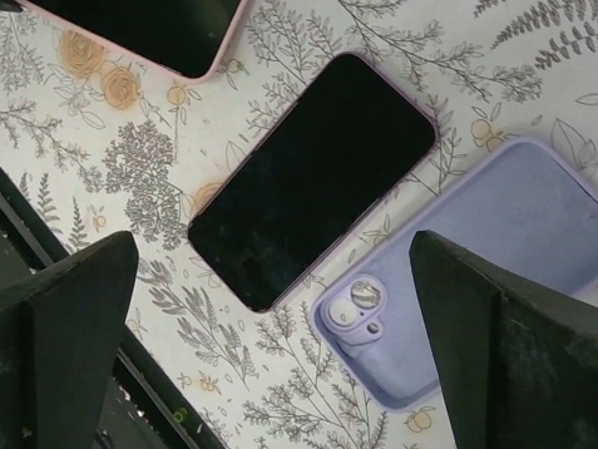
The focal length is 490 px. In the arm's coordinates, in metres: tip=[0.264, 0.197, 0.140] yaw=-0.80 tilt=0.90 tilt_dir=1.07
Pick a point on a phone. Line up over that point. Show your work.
Phone: at (347, 142)
Spot straight below the gripper: (352, 213)
Error right in the image ≈ -0.003 m
Error up in the image ≈ 0.037 m
Image right, in the arm's axes = (cos(yaw), sin(yaw)) = (cos(-0.80), sin(-0.80)) = (0.697, -0.717)
Image up, in the arm's axes = (-sin(yaw), cos(yaw)) = (0.717, 0.697)
Move = error right × image right + error up × image up = -0.003 × (0.697, -0.717) + 0.037 × (0.717, 0.697) = (0.024, 0.028) m
Goal = tip + move = (0.264, 0.197) + (0.024, 0.028) = (0.288, 0.225) m
Distance to move = √(0.024² + 0.028²) = 0.037 m
Lined up before moving (within 0.02 m)? 0.037 ≥ 0.02, so no
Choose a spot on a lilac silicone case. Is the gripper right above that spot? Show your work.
Lilac silicone case: at (519, 211)
Spot straight below the gripper: (352, 213)
Error right in the image ≈ 0.081 m
Error up in the image ≈ 0.003 m
Image right, in the arm's axes = (cos(yaw), sin(yaw)) = (cos(-0.80), sin(-0.80)) = (0.697, -0.717)
Image up, in the arm's axes = (-sin(yaw), cos(yaw)) = (0.717, 0.697)
Move = error right × image right + error up × image up = 0.081 × (0.697, -0.717) + 0.003 × (0.717, 0.697) = (0.059, -0.056) m
Goal = tip + move = (0.264, 0.197) + (0.059, -0.056) = (0.323, 0.141) m
Distance to move = √(0.059² + (-0.056)²) = 0.081 m
Lined up (within 0.02 m)? 0.081 ≥ 0.02, so no
